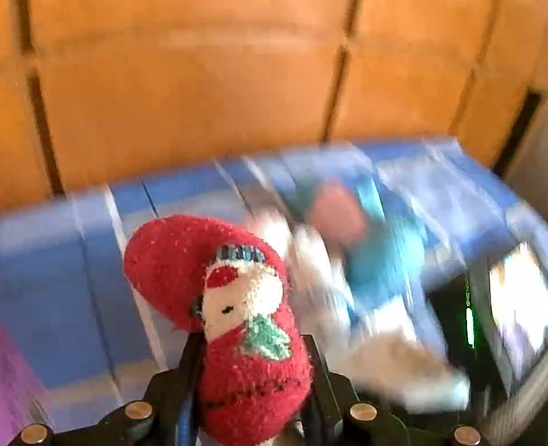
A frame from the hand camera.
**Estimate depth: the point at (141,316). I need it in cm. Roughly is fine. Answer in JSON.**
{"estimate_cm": 25}

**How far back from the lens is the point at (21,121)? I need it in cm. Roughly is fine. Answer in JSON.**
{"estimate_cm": 28}

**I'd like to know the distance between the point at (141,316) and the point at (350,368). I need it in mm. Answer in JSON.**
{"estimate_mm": 162}

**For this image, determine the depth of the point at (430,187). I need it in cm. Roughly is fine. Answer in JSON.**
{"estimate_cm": 48}

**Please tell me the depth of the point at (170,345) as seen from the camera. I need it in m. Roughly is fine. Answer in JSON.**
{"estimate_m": 0.24}

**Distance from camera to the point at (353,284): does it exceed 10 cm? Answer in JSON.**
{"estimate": true}

